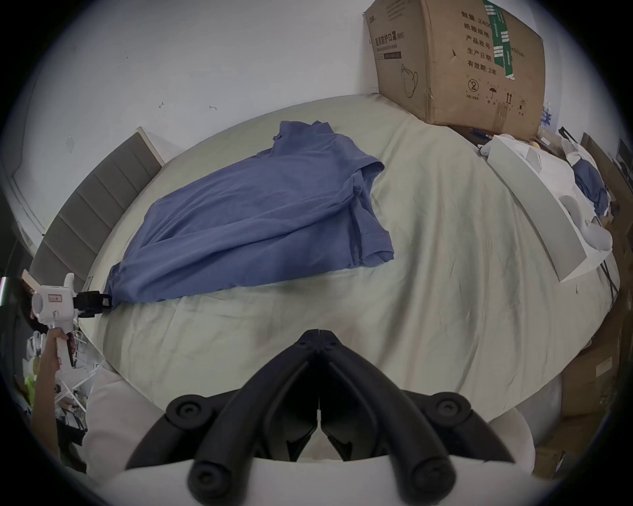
<question>Camera-to-spot at [442, 216] range? Tell me briefly.</question>
<answer>Depth: 19.5 centimetres.</answer>
<question>distance from camera to the spot at [274, 354]? Answer in a sentence.</question>
<answer>The camera is 15.2 centimetres from the spot at [274, 354].</answer>
<question>Estimate the camera's range to the spot at [182, 387]. Tell me briefly.</question>
<answer>Estimated at 14.0 centimetres.</answer>
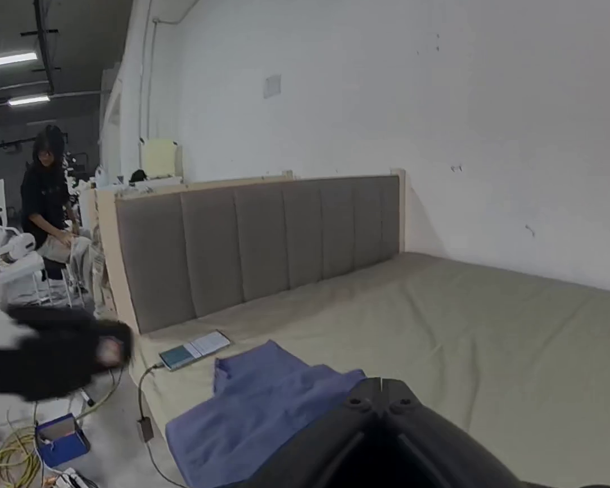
<question>Camera-to-spot at [324, 213] range? Tell me briefly.</question>
<answer>Depth: 112.0 centimetres.</answer>
<question>distance from camera to the spot at [543, 316]? Answer in a sentence.</question>
<answer>The camera is 67.3 centimetres from the spot at [543, 316].</answer>
<question>Estimate the camera's range to the spot at [224, 416]. Tell me briefly.</question>
<answer>Estimated at 48.4 centimetres.</answer>
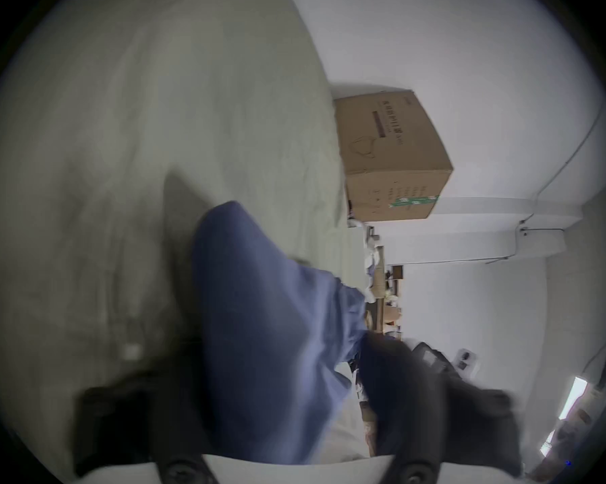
<question>Camera-to-spot at [247, 167] range? Tell me briefly.</question>
<answer>Depth: 12.2 centimetres.</answer>
<question>distance from camera to the spot at [444, 326]? Answer in a sentence.</question>
<answer>The camera is 223.1 centimetres from the spot at [444, 326].</answer>
<question>Estimate the camera's range to the spot at [434, 258]. Tell me briefly.</question>
<answer>Estimated at 249.0 centimetres.</answer>
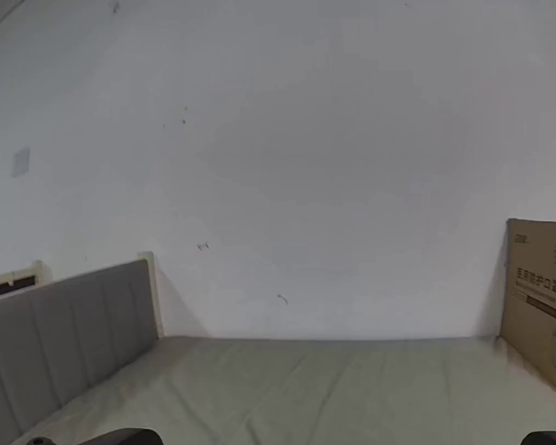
<question>Camera-to-spot at [393, 155] range? Tell me briefly.</question>
<answer>Depth: 114.2 centimetres.</answer>
<question>distance from camera to the spot at [313, 293]? Answer in a sentence.</question>
<answer>The camera is 121.3 centimetres from the spot at [313, 293].</answer>
<question>Estimate the camera's range to the spot at [108, 138]. Tell me briefly.</question>
<answer>Estimated at 144.5 centimetres.</answer>
